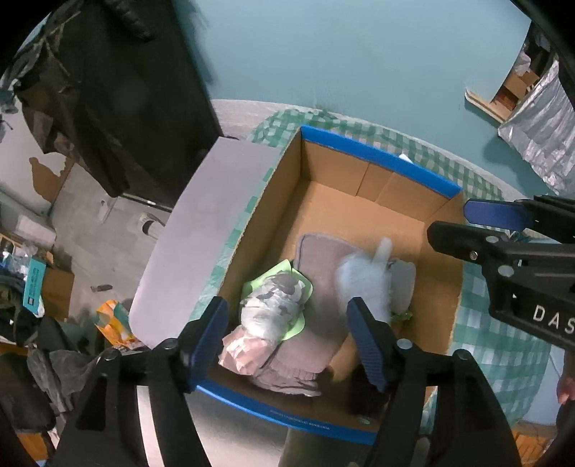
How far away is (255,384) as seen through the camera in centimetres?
19.6

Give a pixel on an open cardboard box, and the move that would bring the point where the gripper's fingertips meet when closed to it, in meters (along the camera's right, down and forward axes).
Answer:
[381, 186], offset (0.135, -0.112, 0.156)

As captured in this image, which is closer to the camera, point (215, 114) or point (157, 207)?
point (215, 114)

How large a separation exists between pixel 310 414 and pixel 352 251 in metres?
0.205

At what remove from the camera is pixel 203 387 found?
0.514 ft

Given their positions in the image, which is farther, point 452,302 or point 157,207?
point 157,207

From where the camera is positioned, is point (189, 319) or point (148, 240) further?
point (148, 240)

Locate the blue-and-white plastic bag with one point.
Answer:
(363,283)

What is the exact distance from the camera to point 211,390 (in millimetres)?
158

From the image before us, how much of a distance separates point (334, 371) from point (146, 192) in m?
0.983

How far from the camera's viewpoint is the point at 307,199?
0.333 metres

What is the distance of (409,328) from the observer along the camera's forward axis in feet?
0.804

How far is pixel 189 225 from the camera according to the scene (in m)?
0.327

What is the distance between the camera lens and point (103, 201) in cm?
118.5

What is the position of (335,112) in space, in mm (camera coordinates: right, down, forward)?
(197, -522, 770)

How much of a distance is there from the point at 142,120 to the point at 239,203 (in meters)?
0.561

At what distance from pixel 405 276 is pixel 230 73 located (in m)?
0.922

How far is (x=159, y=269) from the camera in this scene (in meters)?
0.305

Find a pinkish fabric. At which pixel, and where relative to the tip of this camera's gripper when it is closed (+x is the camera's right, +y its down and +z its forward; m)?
(251, 355), offset (-0.032, 0.072, 0.054)

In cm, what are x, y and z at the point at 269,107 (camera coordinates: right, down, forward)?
(-7.2, -58.3, 82.7)
